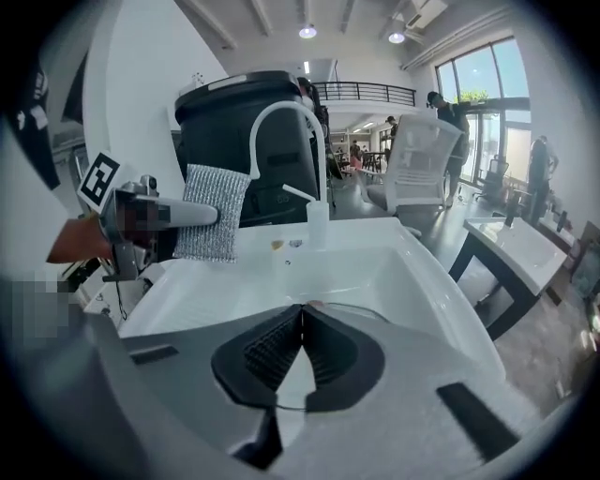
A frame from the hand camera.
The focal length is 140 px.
The depth of the curved white faucet near <281, 105> is 236 millimetres.
The depth of the black appliance near <234, 123> is 386 millimetres.
The depth of the point at <290, 272> is 391 millimetres.
The depth of the point at <209, 254> is 164 millimetres.
The depth of the point at <354, 128> is 4594 millimetres.
